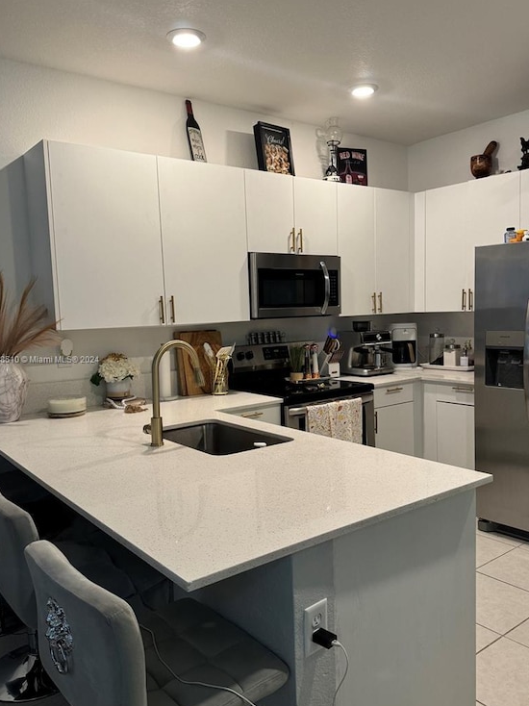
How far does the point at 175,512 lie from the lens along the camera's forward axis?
5.38ft

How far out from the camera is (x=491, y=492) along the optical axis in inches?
143

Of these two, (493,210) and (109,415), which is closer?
(109,415)

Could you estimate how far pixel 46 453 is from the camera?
2.36 meters

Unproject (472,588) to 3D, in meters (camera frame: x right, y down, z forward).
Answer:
(0.66, 0.75, 1.87)

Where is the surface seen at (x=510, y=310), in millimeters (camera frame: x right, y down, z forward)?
(1427, -248, 3422)

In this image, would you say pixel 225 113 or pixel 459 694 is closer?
pixel 459 694

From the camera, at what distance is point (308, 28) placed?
108 inches

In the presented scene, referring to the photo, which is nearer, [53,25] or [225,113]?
[53,25]

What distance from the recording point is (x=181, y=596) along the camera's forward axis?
6.89ft

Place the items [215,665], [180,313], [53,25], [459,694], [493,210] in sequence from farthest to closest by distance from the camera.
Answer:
[493,210] > [180,313] > [53,25] > [459,694] > [215,665]

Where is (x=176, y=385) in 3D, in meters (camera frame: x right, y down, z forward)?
(-0.55, 0.20, 3.75)

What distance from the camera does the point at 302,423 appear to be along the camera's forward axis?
3.51 meters

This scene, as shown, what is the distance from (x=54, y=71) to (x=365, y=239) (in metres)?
2.21

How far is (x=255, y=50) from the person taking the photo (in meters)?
2.97

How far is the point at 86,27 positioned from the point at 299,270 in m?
1.79

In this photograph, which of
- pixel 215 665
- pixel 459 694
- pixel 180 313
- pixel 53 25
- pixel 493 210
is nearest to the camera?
pixel 215 665

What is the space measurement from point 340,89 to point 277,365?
1.80m

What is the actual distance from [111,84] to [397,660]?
321 cm

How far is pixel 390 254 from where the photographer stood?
4429 mm

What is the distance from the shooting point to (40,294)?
3.17m

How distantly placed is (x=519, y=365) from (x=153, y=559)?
2738mm

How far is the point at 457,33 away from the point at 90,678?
2988mm
